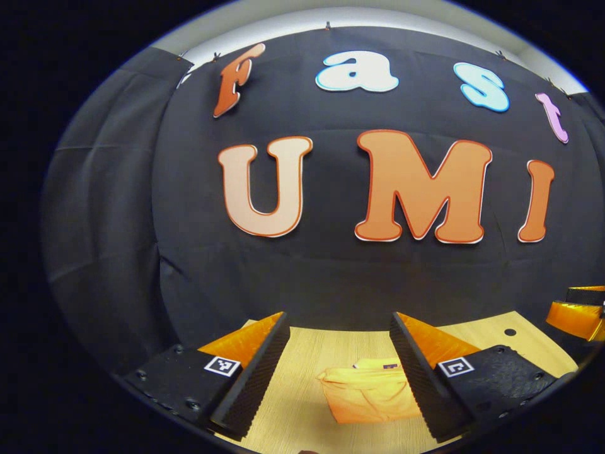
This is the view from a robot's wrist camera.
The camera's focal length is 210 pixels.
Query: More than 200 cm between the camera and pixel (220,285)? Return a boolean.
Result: False
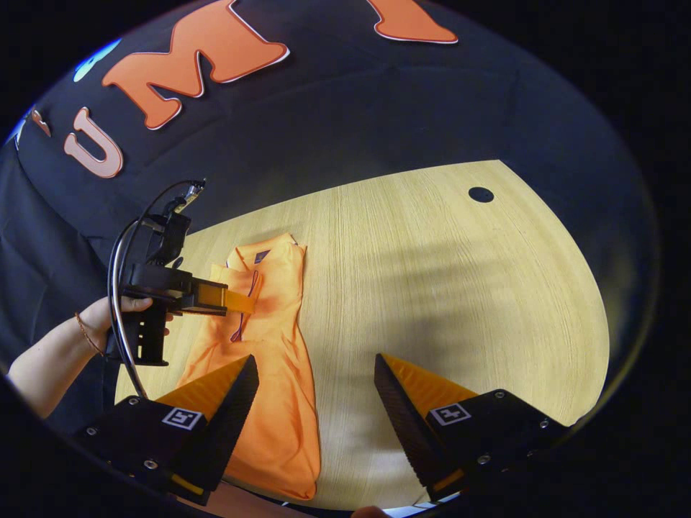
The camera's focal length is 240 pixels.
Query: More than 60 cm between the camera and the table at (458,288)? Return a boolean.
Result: False
